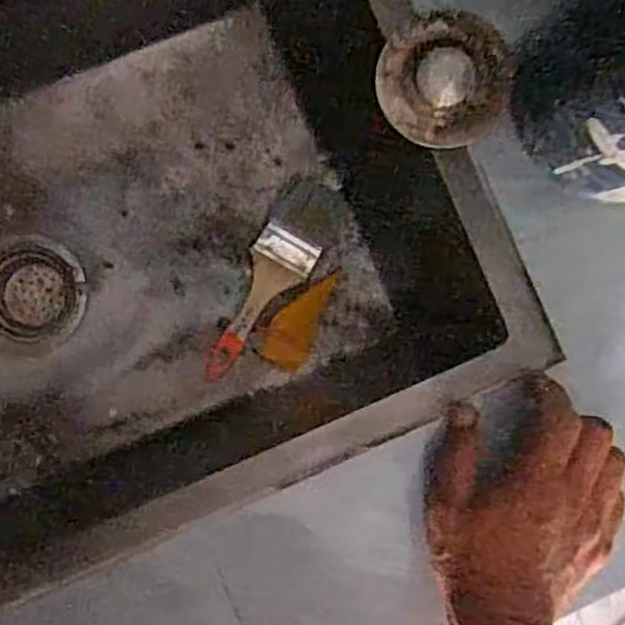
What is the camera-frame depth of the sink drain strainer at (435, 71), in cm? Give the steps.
Edge pixels: (443, 12), (443, 151)
Real span parallel to the image plane ≈ 8.7 cm
Span in the image = 151 - 12 = 139 px
Focal length ≈ 730 px
Depth = focal length × real span / span in the image = 730 × 8.7 / 139 = 45.7 cm
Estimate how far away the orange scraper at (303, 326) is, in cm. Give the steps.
Edge pixels: (331, 273), (292, 371)
Real span parallel to the image plane ≈ 9.6 cm
Span in the image = √((331 - 292)² + (371 - 273)²) = 105 px
Depth = focal length × real span / span in the image = 730 × 9.6 / 105 = 66.7 cm
